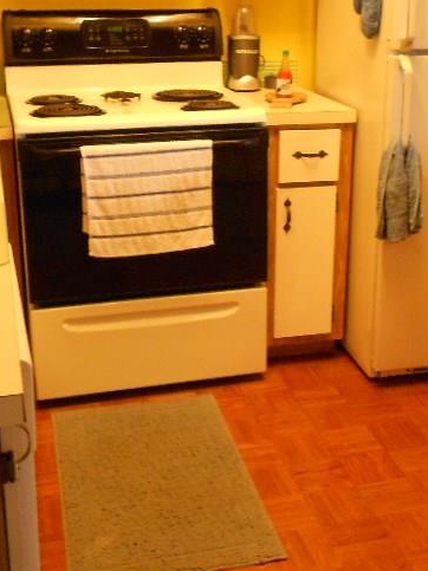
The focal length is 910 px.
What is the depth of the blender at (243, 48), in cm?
337.5
